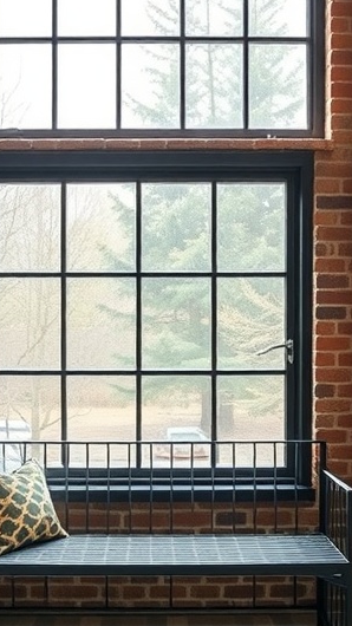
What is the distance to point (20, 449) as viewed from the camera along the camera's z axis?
383 cm

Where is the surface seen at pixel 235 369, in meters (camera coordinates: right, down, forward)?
(0.27, 0.25, 3.87)

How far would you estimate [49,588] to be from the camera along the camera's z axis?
12.2 feet

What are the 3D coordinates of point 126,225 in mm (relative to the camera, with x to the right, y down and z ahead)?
(-221, -393, 3875)

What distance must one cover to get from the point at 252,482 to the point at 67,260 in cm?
129

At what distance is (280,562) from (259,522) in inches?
27.3

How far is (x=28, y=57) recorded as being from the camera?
12.8 feet

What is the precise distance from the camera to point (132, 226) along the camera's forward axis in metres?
3.87

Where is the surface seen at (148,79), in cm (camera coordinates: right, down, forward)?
(-13, -104, 392)

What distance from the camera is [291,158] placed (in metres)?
3.83

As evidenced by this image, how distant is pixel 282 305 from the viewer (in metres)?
3.90

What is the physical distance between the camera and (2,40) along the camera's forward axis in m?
3.91

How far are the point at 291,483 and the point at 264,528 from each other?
236 millimetres

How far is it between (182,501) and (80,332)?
0.88 metres

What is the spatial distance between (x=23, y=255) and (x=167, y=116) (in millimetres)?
895

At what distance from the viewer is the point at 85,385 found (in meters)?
3.85

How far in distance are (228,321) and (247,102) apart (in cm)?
98

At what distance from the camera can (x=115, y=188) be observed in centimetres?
388
